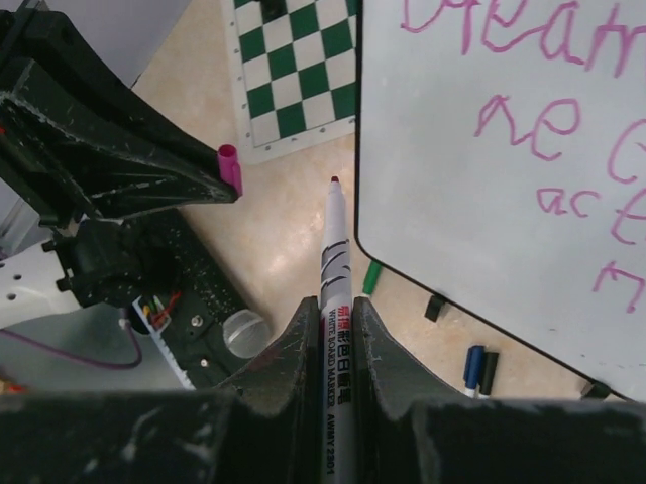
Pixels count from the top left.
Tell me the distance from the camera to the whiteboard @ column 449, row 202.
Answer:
32.7 centimetres
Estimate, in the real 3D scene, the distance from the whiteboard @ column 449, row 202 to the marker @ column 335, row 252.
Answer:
20.7 centimetres
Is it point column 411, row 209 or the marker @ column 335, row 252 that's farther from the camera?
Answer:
point column 411, row 209
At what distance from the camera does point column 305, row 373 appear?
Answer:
8.1 centimetres
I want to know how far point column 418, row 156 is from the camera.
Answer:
31.8 centimetres
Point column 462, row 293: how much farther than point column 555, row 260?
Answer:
9.0 centimetres
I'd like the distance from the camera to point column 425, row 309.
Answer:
43.7 centimetres
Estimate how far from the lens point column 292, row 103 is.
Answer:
51.8 centimetres
